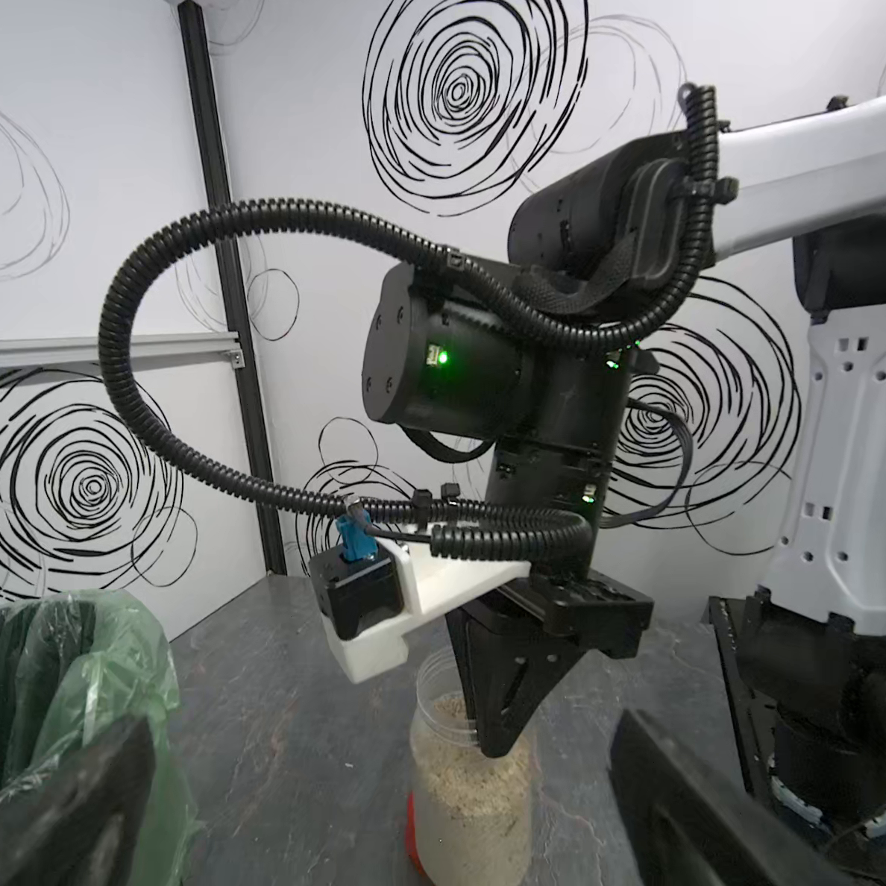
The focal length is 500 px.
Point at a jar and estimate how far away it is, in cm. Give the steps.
Location: (471, 792)
Opposite edges: (413, 767), (535, 767)
Size in pixels = 535 - 413 = 122 px
Physical size ≈ 7.0 cm
Depth = focal length × physical size / size in pixels = 500 × 7.0 / 122 = 28.7 cm
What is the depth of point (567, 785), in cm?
42.4
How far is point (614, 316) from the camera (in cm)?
22.5
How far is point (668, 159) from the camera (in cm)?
21.6
